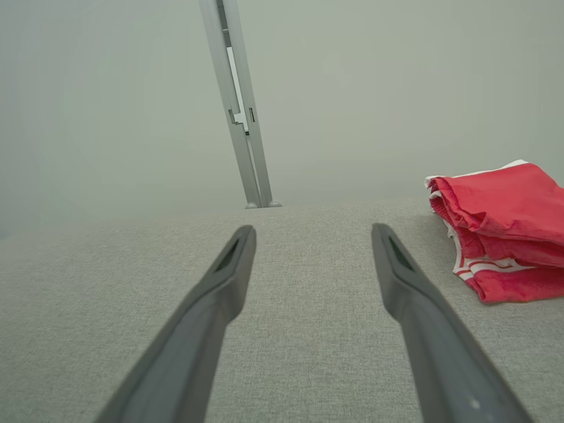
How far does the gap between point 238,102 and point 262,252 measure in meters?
0.502

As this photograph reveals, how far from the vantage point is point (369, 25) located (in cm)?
61.7

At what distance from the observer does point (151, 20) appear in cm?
68.3

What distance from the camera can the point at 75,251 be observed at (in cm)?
46.4

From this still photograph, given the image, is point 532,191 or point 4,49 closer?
point 532,191

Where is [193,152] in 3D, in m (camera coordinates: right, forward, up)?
(-0.240, 0.820, 0.162)

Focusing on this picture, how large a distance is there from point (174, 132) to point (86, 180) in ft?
1.130

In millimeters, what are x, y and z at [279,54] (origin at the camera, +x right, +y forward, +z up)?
(-3, 673, 363)

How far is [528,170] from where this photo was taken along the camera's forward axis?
1.039 feet

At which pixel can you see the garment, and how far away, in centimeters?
(526, 234), 22.3 centimeters

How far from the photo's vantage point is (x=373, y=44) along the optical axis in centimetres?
63.2

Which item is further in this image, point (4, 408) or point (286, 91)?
point (286, 91)

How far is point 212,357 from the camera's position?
0.073m

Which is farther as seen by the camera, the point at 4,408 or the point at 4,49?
the point at 4,49

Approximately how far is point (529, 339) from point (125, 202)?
993 mm

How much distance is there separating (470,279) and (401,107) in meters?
0.531

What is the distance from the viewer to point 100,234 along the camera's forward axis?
51.7 cm

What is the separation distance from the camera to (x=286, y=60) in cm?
67.6
